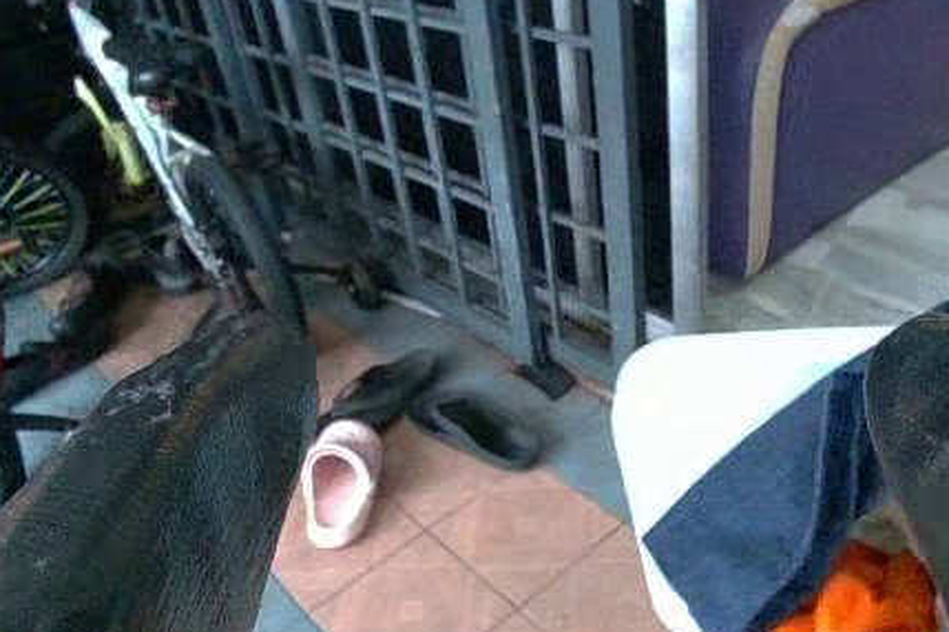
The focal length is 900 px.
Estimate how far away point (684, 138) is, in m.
1.103
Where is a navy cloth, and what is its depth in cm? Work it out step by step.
Pixel: (746, 542)
Opposite edges: (739, 443), (837, 550)
Size in pixels = √((837 − 739)² + (550 − 443)²) = 145 px
Physical size ≈ 4.2 cm
Depth = focal length × physical size / size in pixels = 900 × 4.2 / 145 = 26.1 cm
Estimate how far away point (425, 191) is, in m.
1.361
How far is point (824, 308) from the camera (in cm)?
125.3
